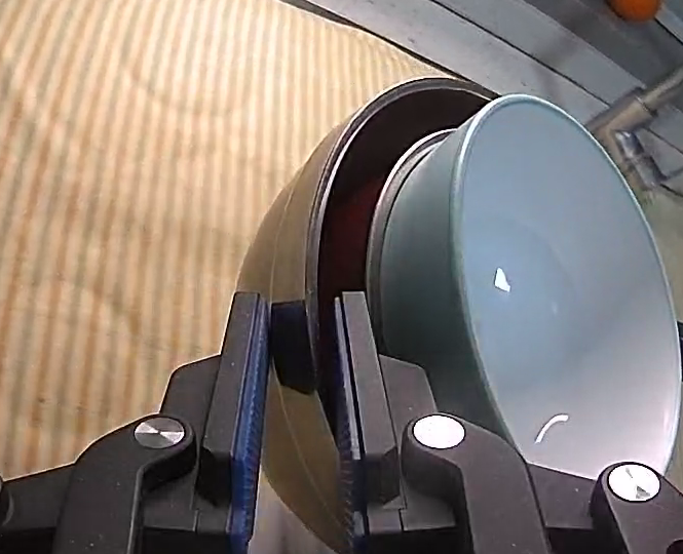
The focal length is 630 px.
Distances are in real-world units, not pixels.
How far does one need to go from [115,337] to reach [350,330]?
0.169m

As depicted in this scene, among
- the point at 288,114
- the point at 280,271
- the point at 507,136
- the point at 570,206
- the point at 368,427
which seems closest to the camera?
the point at 368,427

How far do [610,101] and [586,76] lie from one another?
6.3 centimetres

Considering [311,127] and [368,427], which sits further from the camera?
[311,127]

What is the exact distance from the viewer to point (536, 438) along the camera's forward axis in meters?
0.155

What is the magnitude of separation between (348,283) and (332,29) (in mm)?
324

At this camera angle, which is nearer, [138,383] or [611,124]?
[138,383]

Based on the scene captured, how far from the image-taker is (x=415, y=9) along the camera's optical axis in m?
0.538

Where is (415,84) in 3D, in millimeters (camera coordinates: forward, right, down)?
(157, 20, -49)

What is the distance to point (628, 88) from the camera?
27.15 inches

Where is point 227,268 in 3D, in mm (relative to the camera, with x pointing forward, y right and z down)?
(292, -53, -3)

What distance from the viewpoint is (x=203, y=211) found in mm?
294

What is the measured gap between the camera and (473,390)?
0.111 meters

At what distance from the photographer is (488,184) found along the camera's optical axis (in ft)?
0.503

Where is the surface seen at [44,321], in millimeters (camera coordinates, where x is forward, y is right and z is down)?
(234, -118, 22)

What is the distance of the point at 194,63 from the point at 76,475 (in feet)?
0.953

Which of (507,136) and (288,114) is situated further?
(288,114)

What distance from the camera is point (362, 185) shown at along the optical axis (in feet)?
0.481

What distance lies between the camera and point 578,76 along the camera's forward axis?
26.16 inches

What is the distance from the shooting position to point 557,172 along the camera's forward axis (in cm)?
16.5

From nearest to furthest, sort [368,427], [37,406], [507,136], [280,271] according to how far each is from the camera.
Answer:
[368,427]
[280,271]
[507,136]
[37,406]

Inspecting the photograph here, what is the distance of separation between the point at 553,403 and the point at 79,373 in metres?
0.176

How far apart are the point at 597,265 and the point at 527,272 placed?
0.027 metres
